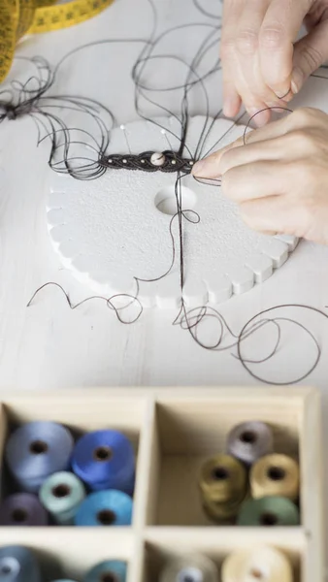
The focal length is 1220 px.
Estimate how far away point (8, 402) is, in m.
0.616
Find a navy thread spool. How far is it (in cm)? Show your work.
Pixel: (38, 453)
Opposite edges: (15, 477), (63, 427)
Apparent size = sqrt((63 - 15)^2 + (477 - 427)^2) = 69 px
Real size: about 3.5 cm
Depth = focal length * real size / apparent size = 1220 * 3.5 / 69 = 61.9 cm
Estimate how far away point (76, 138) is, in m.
0.793
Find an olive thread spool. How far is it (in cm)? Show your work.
Pixel: (222, 487)
Opposite edges: (220, 520), (224, 454)
Apparent size = sqrt((224 - 220)^2 + (520 - 454)^2) = 66 px
Real size: about 3.3 cm
Depth = focal length * real size / apparent size = 1220 * 3.3 / 66 = 61.0 cm
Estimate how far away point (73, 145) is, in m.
0.788
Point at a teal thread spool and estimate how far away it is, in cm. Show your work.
Pixel: (269, 512)
Opposite edges: (239, 513), (298, 511)
Apparent size = sqrt((298 - 239)^2 + (513 - 511)^2) = 59 px
Real size: about 2.8 cm
Depth = focal length * real size / apparent size = 1220 * 2.8 / 59 = 57.9 cm
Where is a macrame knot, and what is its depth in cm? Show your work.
Pixel: (148, 162)
Opposite edges: (100, 161), (192, 163)
Apparent size = sqrt((192 - 100)^2 + (163 - 161)^2) = 92 px
Real size: about 5.7 cm
Depth = focal length * real size / apparent size = 1220 * 5.7 / 92 = 75.6 cm
